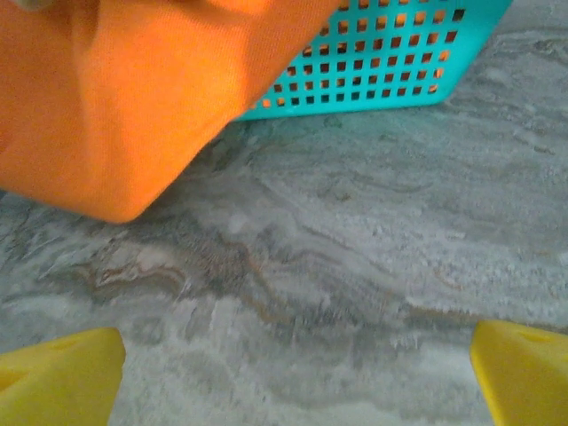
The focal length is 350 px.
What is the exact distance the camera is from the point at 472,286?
0.17 metres

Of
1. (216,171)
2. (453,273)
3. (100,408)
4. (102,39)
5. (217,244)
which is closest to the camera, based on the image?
(100,408)

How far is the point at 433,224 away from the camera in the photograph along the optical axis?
7.58 inches

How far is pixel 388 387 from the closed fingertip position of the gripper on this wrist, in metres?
0.08

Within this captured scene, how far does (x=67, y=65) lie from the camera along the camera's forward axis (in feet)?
0.51

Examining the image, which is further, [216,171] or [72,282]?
[216,171]

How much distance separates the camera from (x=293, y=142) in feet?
0.82

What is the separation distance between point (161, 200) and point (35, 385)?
0.562ft

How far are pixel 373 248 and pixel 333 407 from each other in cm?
8.1

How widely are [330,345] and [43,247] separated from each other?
0.18 meters

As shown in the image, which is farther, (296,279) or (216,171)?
(216,171)

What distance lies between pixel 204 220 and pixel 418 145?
0.15m

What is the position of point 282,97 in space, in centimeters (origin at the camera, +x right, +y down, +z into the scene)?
(-0.4, -8.1, 24.3)

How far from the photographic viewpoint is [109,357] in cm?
8.8

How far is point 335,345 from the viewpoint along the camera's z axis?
15.8cm

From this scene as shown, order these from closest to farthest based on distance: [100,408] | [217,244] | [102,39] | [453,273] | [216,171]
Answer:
1. [100,408]
2. [102,39]
3. [453,273]
4. [217,244]
5. [216,171]

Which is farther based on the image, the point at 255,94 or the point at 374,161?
the point at 374,161

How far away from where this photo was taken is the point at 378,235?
0.19m

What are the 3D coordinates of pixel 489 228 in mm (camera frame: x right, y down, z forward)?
(109, 8, 187)

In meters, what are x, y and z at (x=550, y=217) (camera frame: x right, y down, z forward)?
(0.143, 0.002, 0.187)

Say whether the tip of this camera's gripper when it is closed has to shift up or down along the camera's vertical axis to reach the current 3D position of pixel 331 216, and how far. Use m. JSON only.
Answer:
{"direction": "up", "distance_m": 0.033}

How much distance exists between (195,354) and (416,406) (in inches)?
3.88

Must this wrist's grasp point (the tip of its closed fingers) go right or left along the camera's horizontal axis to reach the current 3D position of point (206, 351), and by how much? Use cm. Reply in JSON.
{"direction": "left", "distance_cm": 4.0}

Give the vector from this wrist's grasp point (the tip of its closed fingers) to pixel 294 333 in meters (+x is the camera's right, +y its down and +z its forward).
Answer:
(0.001, 0.021, 0.071)

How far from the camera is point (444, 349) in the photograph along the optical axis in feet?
0.50

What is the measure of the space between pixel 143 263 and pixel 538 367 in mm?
185

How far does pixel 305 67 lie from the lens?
0.22 m
